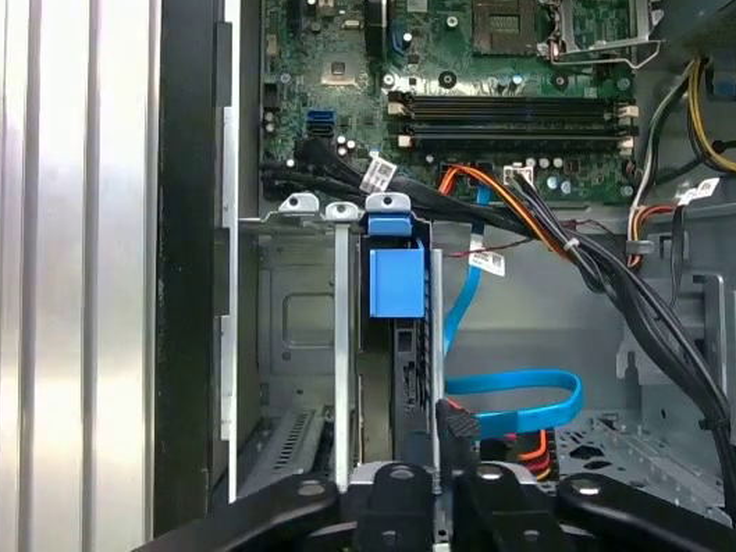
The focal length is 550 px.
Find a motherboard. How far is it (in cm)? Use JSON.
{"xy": [429, 13], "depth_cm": 36.2}
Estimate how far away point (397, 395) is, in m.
0.214
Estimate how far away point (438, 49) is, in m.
0.361
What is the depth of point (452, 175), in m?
0.324
